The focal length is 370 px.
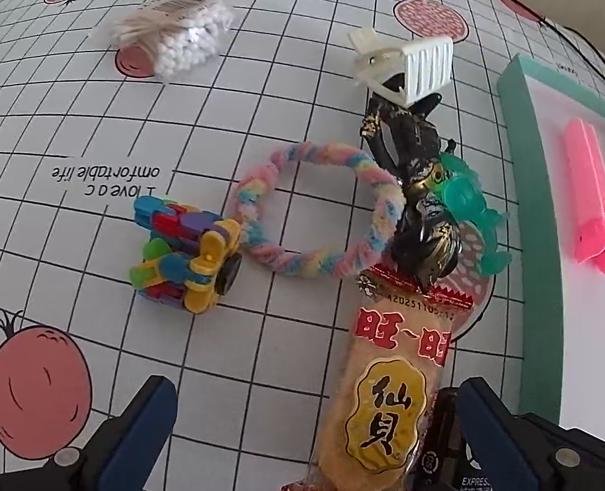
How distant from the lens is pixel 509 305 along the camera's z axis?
16.4 cm

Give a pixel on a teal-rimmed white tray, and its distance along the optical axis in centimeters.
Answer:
(526,203), 17.8 centimeters

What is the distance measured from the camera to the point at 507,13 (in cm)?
27.2

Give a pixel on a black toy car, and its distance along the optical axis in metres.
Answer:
(442, 473), 0.113 metres

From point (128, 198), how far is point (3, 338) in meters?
0.10

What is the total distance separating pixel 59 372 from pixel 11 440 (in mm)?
49

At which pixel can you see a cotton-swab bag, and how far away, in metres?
(178,29), 0.169 metres

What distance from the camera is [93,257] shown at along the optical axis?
154 millimetres

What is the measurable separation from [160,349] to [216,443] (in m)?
0.05

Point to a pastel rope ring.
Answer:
(316,215)

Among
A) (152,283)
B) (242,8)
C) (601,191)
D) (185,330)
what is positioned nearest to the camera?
(152,283)

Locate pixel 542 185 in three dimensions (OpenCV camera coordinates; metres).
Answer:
(0.125, -0.034, 0.163)

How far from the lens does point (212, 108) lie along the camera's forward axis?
188mm

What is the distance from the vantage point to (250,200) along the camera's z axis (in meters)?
0.16

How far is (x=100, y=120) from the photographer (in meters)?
0.18

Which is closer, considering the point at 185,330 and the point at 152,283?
the point at 152,283

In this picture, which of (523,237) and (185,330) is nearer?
(185,330)

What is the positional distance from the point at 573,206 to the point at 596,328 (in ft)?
0.26

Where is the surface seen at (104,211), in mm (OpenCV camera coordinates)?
(-96, -18, 163)

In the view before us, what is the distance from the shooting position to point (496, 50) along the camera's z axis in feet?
0.79

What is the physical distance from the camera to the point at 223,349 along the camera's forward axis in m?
0.15

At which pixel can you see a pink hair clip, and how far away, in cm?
(592, 197), 16.9 cm

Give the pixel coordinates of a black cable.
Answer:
[577, 47]
